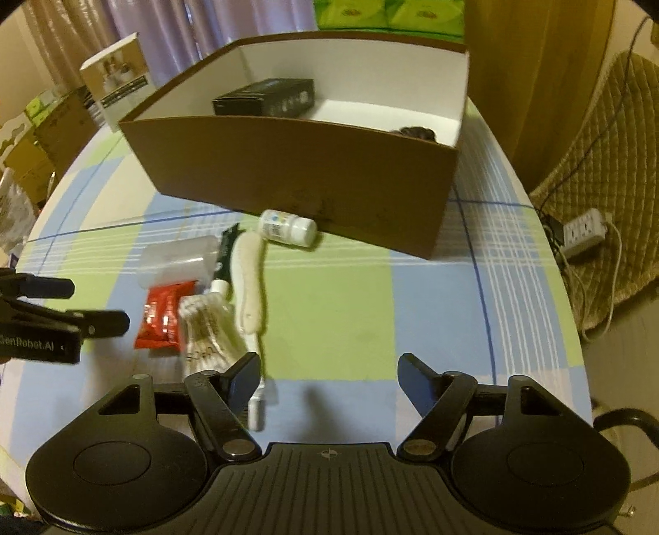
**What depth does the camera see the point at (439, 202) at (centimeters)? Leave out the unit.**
19.4

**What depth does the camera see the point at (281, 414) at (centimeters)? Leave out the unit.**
20.8

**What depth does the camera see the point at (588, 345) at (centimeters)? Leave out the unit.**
52.0

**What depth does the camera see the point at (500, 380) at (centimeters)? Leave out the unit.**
20.5

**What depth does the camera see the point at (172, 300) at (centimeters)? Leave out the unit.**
23.3

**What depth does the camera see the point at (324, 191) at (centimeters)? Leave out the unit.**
23.3

